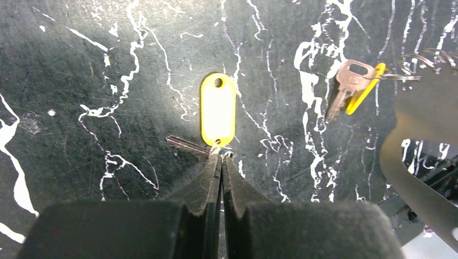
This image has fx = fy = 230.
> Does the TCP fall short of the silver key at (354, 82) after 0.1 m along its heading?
No
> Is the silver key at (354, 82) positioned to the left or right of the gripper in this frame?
Right, I think.
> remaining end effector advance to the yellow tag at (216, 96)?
1.1 in forward.
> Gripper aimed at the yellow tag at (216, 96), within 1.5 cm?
No
